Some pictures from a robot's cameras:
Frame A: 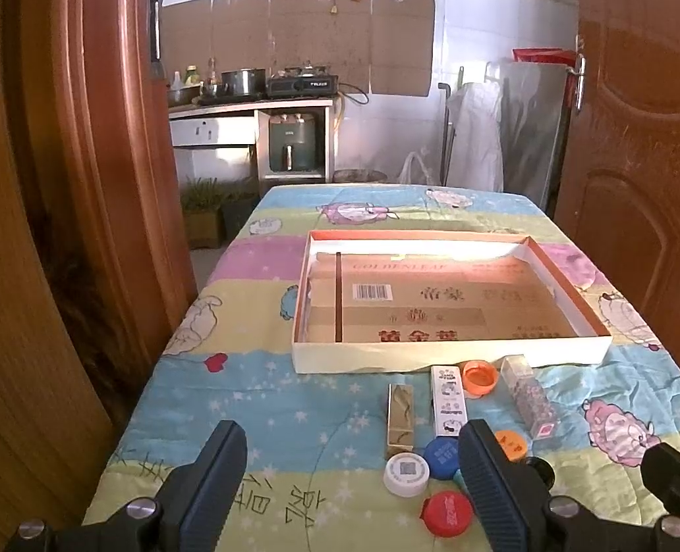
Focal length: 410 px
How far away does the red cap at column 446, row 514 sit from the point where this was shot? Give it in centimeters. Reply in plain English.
Around 20.7 centimeters.

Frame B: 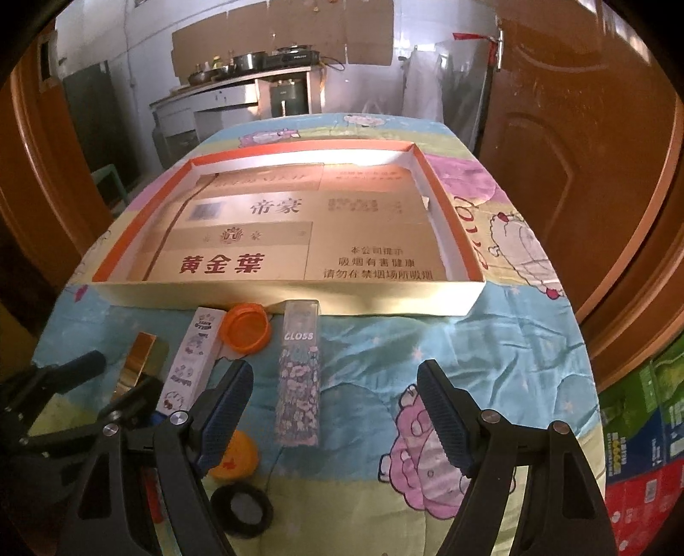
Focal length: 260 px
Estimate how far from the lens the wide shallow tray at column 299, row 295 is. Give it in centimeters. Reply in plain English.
Approximately 15.0 centimeters.

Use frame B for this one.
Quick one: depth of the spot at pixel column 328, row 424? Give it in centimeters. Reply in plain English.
That's 12.3 centimeters.

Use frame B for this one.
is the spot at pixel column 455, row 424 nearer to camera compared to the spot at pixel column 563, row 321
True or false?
True

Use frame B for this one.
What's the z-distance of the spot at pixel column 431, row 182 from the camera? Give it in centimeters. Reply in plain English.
22.8 centimeters.

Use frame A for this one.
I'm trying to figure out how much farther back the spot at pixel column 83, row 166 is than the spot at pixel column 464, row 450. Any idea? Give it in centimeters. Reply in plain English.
By about 15.1 centimeters.

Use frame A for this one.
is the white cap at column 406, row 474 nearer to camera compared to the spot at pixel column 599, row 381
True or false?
True

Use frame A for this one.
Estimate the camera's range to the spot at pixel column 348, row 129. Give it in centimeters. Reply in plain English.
Roughly 218.7 centimeters from the viewpoint.

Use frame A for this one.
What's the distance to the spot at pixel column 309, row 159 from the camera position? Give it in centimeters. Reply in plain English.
Around 191.4 centimeters.

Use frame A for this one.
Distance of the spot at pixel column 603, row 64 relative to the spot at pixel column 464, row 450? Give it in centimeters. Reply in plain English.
I'd say 119.8 centimeters.

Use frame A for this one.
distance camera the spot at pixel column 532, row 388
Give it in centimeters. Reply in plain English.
Around 28.8 centimeters.

